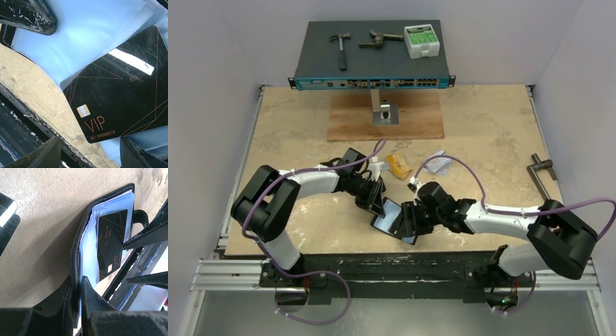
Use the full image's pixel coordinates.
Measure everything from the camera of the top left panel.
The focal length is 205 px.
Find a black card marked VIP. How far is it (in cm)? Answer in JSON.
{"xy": [129, 90], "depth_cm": 12.7}
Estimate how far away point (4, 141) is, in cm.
28.4
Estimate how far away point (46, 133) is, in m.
0.227
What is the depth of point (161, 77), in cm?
11.4
